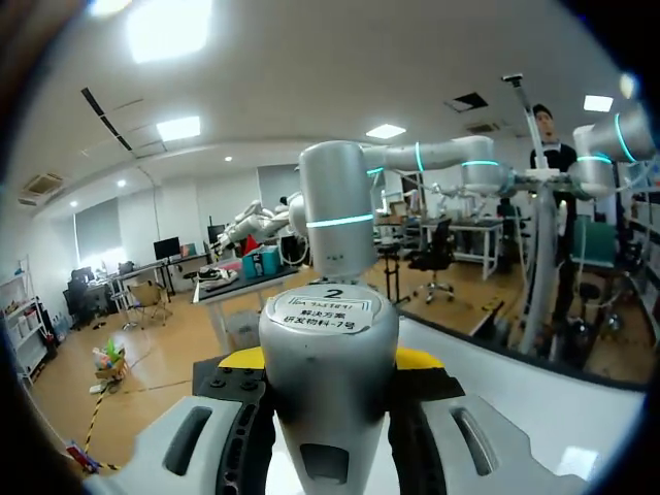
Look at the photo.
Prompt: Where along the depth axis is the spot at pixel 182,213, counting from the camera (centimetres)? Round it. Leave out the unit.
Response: 383

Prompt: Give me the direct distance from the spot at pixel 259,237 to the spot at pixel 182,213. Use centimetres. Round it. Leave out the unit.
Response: 369

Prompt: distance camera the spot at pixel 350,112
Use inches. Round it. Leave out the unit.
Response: 113

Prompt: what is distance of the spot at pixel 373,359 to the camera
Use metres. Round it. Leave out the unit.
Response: 0.06

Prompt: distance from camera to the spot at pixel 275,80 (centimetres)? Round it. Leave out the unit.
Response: 176

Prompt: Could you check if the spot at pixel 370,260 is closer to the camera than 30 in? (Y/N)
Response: Y

